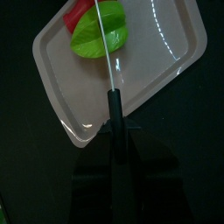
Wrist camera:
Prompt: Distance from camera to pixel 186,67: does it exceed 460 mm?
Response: No

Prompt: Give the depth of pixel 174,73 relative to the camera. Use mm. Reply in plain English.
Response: The depth is 189 mm.

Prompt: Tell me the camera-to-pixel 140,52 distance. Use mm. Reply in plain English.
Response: Close to 199 mm.

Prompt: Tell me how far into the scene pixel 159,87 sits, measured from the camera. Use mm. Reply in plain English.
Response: It's about 191 mm away.

